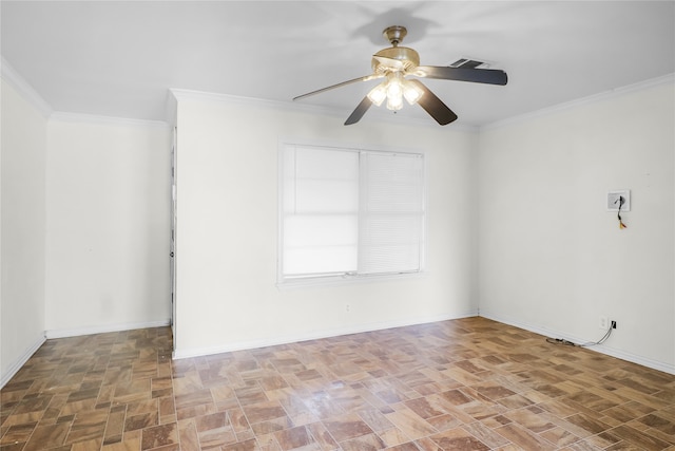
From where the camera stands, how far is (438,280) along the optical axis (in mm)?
5023

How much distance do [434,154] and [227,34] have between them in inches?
123

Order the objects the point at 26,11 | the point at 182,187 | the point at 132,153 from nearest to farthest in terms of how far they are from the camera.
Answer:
1. the point at 26,11
2. the point at 182,187
3. the point at 132,153

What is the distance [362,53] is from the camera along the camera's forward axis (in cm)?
282

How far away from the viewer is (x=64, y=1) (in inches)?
84.7

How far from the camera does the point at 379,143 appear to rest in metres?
4.63

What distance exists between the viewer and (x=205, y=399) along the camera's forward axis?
113 inches

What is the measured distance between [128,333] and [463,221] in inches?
169

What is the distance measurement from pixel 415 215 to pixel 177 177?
2769mm

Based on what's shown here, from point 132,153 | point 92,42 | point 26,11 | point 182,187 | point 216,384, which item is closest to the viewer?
point 26,11

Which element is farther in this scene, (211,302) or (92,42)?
(211,302)

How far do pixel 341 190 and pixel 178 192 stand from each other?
5.61 ft

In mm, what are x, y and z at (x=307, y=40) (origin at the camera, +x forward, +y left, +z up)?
(2627, 200, 1231)

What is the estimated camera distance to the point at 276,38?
8.54ft

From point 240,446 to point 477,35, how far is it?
2.92 m

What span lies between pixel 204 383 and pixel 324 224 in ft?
6.56

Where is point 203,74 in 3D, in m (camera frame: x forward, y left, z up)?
(3.24, 1.10, 1.24)

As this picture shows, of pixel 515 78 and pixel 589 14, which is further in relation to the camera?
pixel 515 78

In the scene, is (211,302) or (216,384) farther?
(211,302)

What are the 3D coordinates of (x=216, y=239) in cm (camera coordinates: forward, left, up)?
(387, 119, -13)

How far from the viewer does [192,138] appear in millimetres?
3752

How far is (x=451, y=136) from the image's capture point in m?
5.08

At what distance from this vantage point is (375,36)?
256 cm
